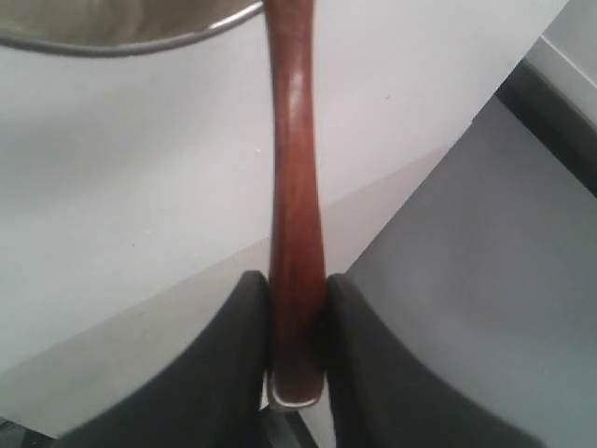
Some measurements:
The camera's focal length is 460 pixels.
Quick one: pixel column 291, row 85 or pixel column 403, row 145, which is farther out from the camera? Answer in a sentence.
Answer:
Pixel column 403, row 145 sits farther back.
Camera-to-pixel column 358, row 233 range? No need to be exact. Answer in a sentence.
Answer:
It's roughly 0.81m from the lens.
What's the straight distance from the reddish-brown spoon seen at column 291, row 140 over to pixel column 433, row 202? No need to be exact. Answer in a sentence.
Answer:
I get 1.03m.
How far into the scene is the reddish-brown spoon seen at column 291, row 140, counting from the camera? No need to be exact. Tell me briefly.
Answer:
Maybe 0.10m.
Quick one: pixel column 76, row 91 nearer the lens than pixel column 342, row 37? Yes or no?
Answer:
Yes.
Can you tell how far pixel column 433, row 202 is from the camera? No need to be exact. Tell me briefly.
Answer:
Estimated at 1.08m.
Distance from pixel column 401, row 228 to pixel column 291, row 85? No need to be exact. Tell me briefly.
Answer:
~1.07m
